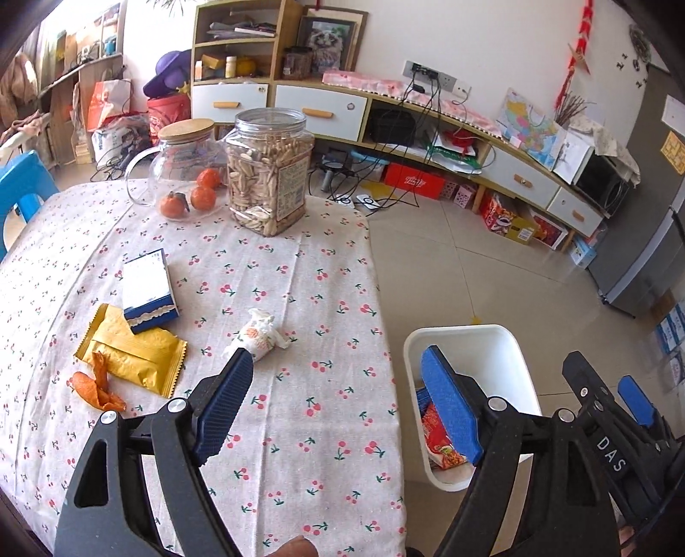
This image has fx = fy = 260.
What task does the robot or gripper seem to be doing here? It seems to be clearing items off the table and into the bin.
Camera distance of the blue-and-white box near <147, 289>? Roughly is fine. The camera sees the blue-and-white box near <147, 289> at a depth of 22 centimeters.
From where this photo was taken, how far away is the bin near <505, 342>? Roughly is fine. The bin near <505, 342> has a depth from the camera of 37 centimeters.
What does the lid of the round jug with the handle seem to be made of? Wood or cork
The crumpled tissue wrapper near <255, 334> is how far from the camera? Roughly is fine. Looking through the camera, the crumpled tissue wrapper near <255, 334> is about 22 centimeters away.
Please tell me the depth of pixel <149, 245> as seen from the camera. Roughly is fine. The camera's distance to pixel <149, 245> comes out to 29 centimeters.
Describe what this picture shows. Two black grippers with blue pads reach over a cherry-patterned tablecloth holding jars, a small box and a few scraps, with a white bin on the tiled floor beside it and a long cabinet against the wall behind.
